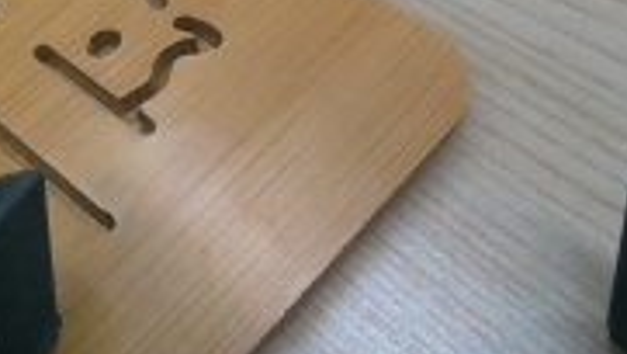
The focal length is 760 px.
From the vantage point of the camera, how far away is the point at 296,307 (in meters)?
0.11

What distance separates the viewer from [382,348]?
0.10 meters

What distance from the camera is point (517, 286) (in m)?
0.11

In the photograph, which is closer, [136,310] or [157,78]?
[136,310]

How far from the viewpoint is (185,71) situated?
12.0 cm

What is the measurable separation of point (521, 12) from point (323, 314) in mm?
64

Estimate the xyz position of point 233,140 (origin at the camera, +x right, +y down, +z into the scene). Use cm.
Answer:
(-1.2, -0.5, 11.3)

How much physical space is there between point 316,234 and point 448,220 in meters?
0.02

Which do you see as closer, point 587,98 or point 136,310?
point 136,310

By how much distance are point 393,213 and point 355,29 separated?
0.102 feet

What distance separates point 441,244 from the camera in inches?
4.39

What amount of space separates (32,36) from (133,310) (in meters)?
0.05

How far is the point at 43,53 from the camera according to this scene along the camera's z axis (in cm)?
12.5

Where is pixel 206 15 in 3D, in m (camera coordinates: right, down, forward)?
(-0.018, -0.027, 0.126)

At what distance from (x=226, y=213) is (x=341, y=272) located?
1.9cm

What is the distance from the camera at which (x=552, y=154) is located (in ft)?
0.39

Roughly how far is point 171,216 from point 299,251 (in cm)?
1.9

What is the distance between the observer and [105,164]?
112 millimetres

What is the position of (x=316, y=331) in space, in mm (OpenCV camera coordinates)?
(0, 22, 106)

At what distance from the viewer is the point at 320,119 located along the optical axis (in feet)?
0.38
